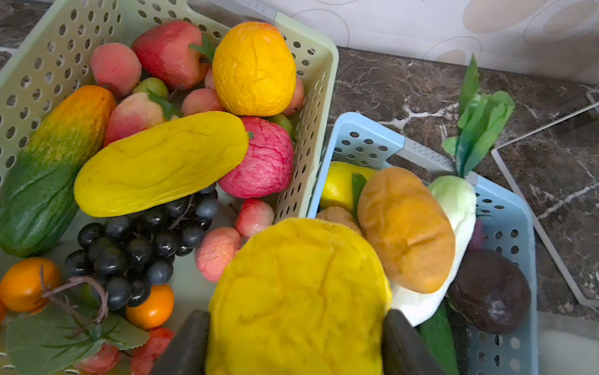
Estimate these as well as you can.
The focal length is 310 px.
Operator: In the actual world, point (393, 210) is how far from the yellow knobbly fruit located at (296, 354)? Give it in cm.
Robot: approximately 15.5 centimeters
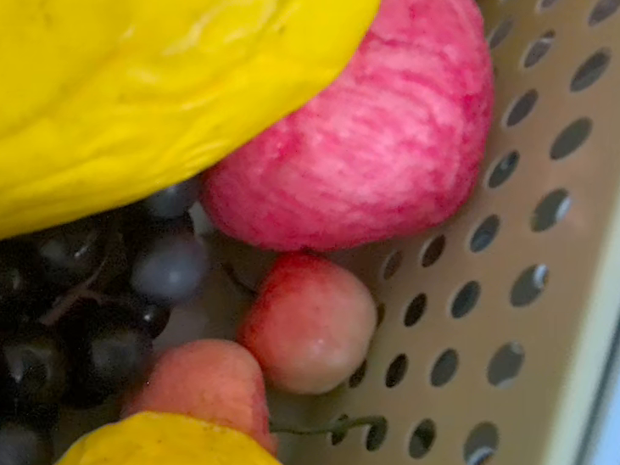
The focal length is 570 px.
Operator: In the actual world, the pale green basket located at (445, 347) is how far from point (7, 157)? Give it in cm.
Robot: approximately 9.8 centimeters
